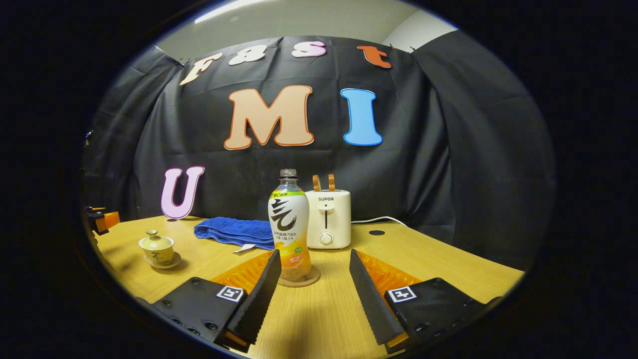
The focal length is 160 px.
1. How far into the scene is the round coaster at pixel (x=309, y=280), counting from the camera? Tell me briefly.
The round coaster at pixel (x=309, y=280) sits about 24.2 centimetres away.
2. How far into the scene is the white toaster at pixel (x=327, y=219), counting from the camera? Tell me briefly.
The white toaster at pixel (x=327, y=219) sits about 39.0 centimetres away.
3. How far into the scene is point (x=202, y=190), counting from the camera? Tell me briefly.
Point (x=202, y=190) sits about 66.8 centimetres away.
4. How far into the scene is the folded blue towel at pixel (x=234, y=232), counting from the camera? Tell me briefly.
The folded blue towel at pixel (x=234, y=232) sits about 44.0 centimetres away.
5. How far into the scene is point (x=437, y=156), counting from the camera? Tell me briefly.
Point (x=437, y=156) sits about 64.0 centimetres away.
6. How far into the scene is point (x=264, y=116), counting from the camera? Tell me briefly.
Point (x=264, y=116) sits about 60.0 centimetres away.
